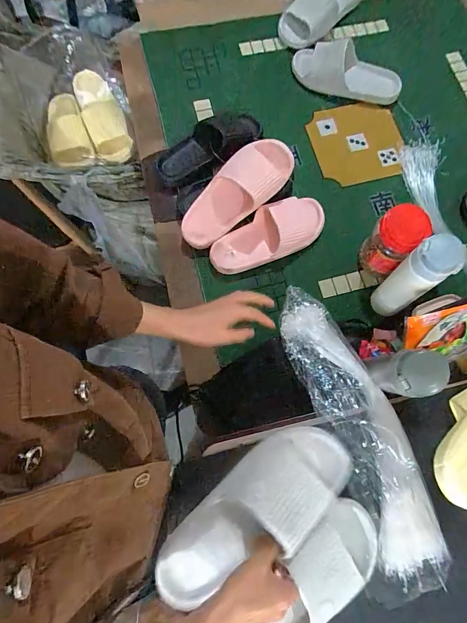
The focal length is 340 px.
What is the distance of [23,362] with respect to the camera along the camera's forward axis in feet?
0.755

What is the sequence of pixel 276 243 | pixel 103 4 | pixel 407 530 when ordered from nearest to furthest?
pixel 407 530, pixel 276 243, pixel 103 4

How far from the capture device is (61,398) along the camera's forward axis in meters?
0.254

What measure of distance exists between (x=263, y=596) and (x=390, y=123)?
96.9cm

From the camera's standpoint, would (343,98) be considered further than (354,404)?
Yes

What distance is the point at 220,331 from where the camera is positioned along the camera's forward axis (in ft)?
1.532

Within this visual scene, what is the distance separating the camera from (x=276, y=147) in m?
0.677

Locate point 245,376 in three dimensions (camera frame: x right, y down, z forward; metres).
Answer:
(0.025, 0.126, 0.636)

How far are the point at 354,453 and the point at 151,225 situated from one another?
916mm

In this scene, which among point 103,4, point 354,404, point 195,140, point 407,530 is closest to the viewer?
point 407,530

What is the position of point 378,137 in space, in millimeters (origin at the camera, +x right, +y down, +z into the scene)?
(360, -428, 824)

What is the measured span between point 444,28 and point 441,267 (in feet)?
3.423

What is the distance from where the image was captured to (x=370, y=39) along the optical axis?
95.4cm

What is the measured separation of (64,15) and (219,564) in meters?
1.440

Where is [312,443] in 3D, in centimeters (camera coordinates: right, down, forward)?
(11.0, 18.2, 45.0)

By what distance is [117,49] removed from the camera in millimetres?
1080

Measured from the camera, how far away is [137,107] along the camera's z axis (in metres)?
0.986

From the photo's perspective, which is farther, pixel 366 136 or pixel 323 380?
pixel 366 136

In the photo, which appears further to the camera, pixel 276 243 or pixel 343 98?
pixel 343 98

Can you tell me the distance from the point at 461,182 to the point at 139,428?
87.5 centimetres

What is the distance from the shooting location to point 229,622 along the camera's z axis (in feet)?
1.113

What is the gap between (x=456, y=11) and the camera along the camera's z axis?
0.994 meters

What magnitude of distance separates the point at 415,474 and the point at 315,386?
0.610 ft
